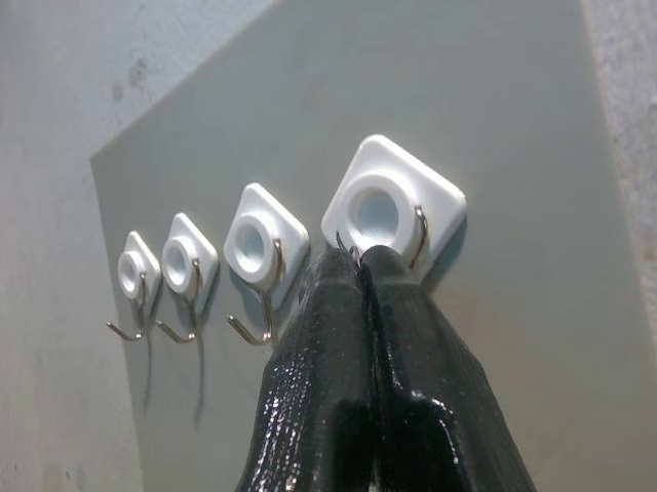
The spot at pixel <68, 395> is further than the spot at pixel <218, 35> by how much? About 20.0 cm.
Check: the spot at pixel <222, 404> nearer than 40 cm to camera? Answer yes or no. Yes.
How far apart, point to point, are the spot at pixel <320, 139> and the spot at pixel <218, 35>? About 9.3 cm.
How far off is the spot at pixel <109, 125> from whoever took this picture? About 29.3 cm.
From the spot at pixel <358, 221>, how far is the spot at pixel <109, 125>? About 24.0 cm.
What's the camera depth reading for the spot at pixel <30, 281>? About 47.1 cm.
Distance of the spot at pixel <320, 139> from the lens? About 14.6 cm.
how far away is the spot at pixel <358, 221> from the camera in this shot About 13.7 cm.
